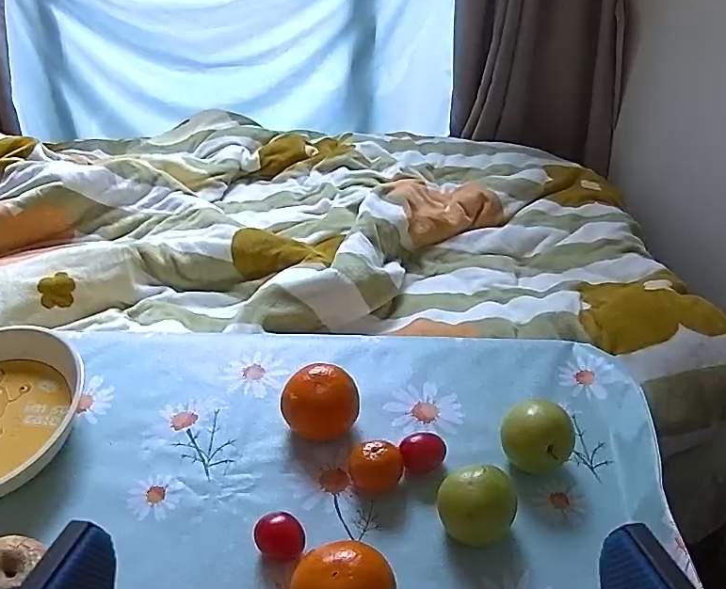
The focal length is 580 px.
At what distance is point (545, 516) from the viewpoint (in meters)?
0.367

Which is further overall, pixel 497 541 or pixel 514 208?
pixel 514 208

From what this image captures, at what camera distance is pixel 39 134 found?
1.546 m

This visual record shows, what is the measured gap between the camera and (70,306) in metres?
0.835

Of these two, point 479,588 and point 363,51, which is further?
point 363,51

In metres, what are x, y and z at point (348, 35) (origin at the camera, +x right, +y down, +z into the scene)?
(-0.037, -0.744, 1.535)

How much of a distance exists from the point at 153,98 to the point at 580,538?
1626 millimetres

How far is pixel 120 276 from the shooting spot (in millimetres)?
870

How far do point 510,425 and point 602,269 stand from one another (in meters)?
0.609

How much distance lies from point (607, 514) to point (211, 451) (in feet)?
0.971

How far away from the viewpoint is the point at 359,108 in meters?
1.656

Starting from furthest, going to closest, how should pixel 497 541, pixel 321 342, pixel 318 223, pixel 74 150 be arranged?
pixel 74 150 > pixel 318 223 > pixel 321 342 > pixel 497 541

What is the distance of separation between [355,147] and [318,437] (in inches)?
38.70

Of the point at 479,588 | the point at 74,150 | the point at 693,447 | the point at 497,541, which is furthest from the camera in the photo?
the point at 74,150

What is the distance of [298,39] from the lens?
152.8cm

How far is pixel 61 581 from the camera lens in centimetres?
8.1

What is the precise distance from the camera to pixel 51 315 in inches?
32.21

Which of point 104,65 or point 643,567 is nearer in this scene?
point 643,567

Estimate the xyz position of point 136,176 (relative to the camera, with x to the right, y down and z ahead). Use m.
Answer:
(-0.448, -0.245, 1.077)

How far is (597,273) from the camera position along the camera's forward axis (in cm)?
90.2

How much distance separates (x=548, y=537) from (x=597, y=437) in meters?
0.108

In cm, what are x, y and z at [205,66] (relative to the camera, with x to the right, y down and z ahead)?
(-44.6, -67.0, 154.0)

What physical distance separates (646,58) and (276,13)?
982 millimetres
